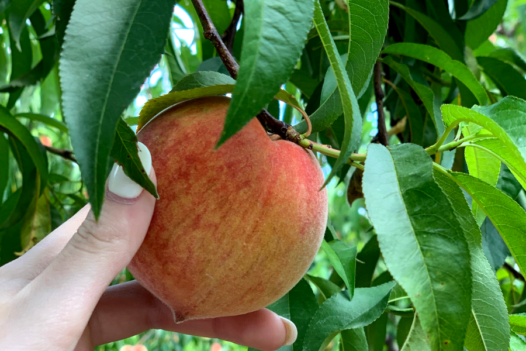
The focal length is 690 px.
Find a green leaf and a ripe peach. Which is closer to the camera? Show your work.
Green leaf: pixel (440, 64), depth ≈ 33.3 cm
Ripe peach: pixel (227, 213), depth ≈ 23.5 cm
Compare the depths: 23.5 < 33.3
Closer to the camera: ripe peach
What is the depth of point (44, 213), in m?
0.438
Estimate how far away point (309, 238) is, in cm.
25.0
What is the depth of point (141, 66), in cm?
20.6
